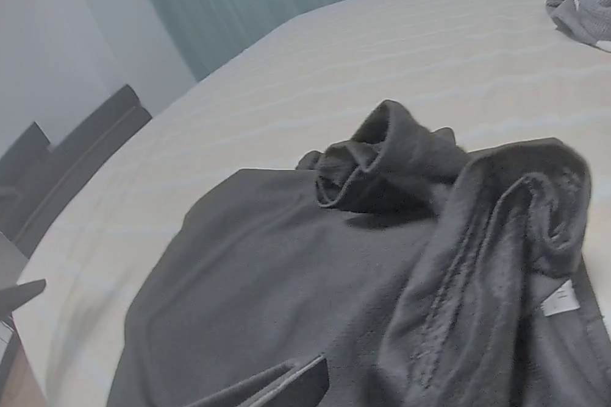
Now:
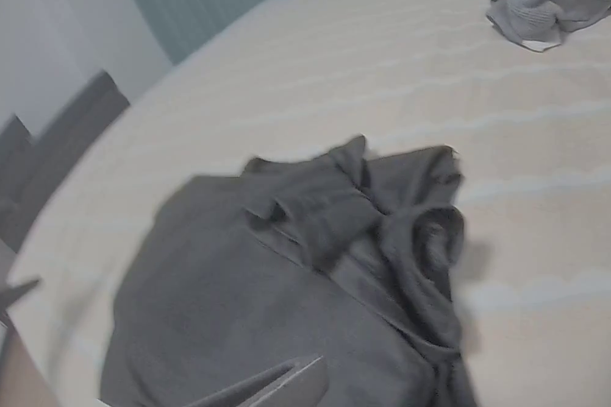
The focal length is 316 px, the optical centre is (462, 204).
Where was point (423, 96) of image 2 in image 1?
[503, 93]
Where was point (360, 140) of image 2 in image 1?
[447, 131]
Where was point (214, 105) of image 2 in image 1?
[253, 109]
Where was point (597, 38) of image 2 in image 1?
out of view
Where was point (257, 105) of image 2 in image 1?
[304, 106]
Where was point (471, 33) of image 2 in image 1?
[535, 36]
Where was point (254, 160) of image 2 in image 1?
[313, 155]
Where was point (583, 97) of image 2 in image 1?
out of view
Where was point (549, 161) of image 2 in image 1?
out of view
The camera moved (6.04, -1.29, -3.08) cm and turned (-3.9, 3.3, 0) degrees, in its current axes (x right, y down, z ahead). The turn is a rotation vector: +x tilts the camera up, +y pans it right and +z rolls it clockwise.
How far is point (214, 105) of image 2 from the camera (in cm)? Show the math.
Same point in image 1: (253, 109)
Lens distortion: too large to triangulate
Estimated depth ≈ 41.6 cm
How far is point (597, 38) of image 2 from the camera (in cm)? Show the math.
Same point in image 1: out of view, so can't triangulate
Estimated depth ≈ 34.2 cm
